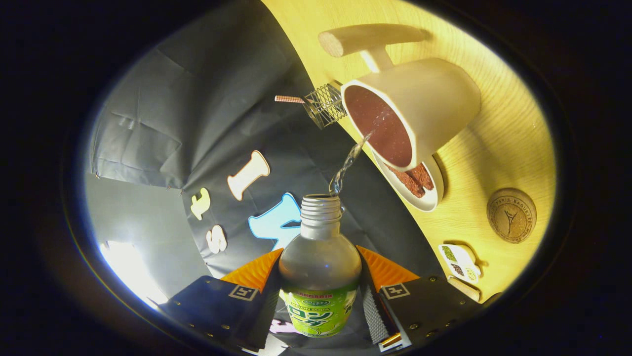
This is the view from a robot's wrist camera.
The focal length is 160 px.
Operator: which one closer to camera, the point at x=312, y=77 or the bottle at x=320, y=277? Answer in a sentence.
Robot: Looking at the point at x=312, y=77 and the bottle at x=320, y=277, what sits nearer the lens is the bottle at x=320, y=277.
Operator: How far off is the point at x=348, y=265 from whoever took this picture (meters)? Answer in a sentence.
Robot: Relative to the camera, the point at x=348, y=265 sits at a depth of 0.096 metres.
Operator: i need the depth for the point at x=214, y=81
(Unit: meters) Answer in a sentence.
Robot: Along the camera's viewing axis, the point at x=214, y=81 is 0.499 metres out.
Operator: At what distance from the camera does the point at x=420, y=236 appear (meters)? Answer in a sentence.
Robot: From where the picture was taken, the point at x=420, y=236 is about 0.486 metres away.
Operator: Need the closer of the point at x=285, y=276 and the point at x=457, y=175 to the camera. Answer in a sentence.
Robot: Between the point at x=285, y=276 and the point at x=457, y=175, the one more in the foreground is the point at x=285, y=276.
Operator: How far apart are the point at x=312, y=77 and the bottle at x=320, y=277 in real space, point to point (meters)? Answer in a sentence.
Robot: A string stretched from the point at x=312, y=77 to the bottle at x=320, y=277 would measure 0.568 metres.
